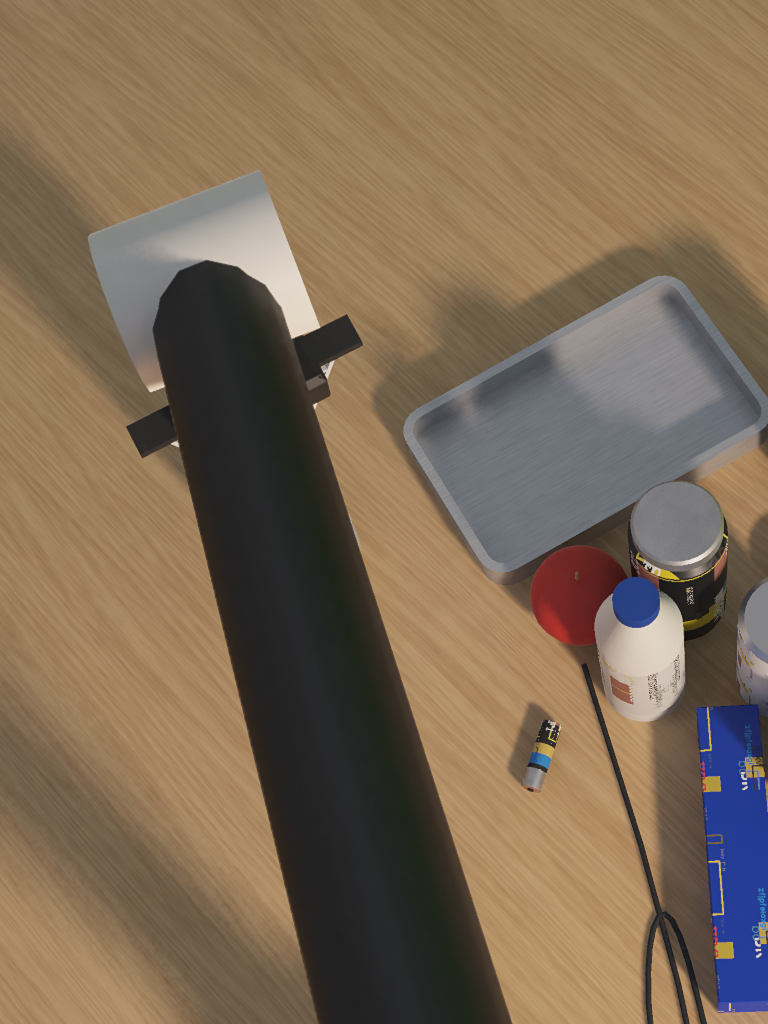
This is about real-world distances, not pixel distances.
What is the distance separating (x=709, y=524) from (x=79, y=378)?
55.2 centimetres

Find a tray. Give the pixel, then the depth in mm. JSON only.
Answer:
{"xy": [586, 427], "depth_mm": 1478}

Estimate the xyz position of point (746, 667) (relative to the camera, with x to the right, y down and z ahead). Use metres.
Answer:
(0.242, 0.104, 1.308)

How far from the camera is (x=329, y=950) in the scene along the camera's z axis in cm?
62.1

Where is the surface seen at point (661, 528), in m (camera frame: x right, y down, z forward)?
(0.181, 0.011, 1.282)

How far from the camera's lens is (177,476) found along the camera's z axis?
4.982 feet

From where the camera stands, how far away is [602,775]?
1374 mm

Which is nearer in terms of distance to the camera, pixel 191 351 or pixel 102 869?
pixel 191 351

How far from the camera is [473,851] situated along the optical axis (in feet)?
4.484

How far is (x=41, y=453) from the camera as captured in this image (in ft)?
5.069

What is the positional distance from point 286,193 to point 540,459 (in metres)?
0.325

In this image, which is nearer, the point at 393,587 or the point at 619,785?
the point at 619,785

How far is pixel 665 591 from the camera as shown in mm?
1312

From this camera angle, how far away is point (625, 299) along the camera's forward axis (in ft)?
4.889

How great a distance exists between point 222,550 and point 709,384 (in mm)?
794

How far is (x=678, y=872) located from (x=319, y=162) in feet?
2.138

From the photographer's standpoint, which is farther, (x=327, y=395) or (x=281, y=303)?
(x=327, y=395)

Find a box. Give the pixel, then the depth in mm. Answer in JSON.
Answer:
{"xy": [736, 852], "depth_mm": 1300}

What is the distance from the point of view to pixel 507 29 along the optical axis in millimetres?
1637
